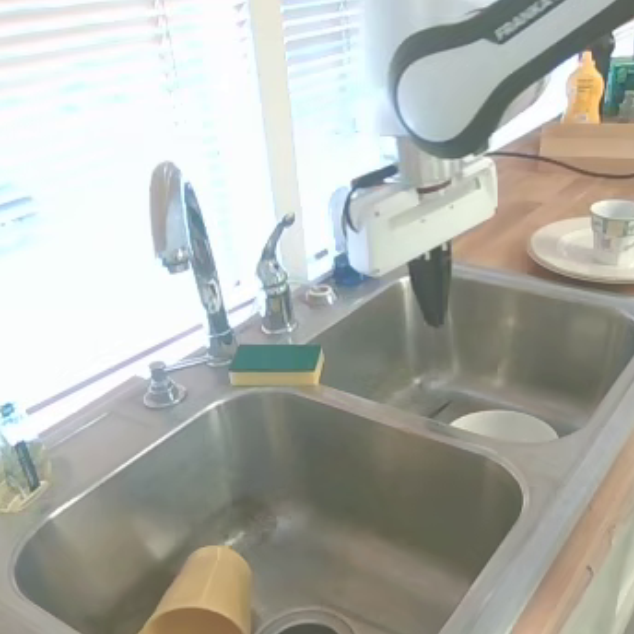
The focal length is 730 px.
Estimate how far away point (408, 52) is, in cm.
56.1
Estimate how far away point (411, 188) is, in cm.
72.1
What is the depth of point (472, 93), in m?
0.549
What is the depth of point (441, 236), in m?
0.774
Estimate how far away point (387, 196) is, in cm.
70.2
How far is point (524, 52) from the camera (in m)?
0.526
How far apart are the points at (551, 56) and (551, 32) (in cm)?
1.5
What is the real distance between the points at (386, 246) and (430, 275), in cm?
8.7
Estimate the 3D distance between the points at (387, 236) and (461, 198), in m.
0.111
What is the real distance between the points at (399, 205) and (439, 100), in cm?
16.7
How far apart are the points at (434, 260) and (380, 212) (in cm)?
10.8
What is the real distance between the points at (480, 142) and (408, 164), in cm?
13.3
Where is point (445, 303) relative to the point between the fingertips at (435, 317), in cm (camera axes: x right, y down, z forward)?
1.0, -1.5, -1.4
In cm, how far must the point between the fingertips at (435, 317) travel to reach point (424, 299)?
3.4
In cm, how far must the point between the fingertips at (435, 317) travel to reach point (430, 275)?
6.3
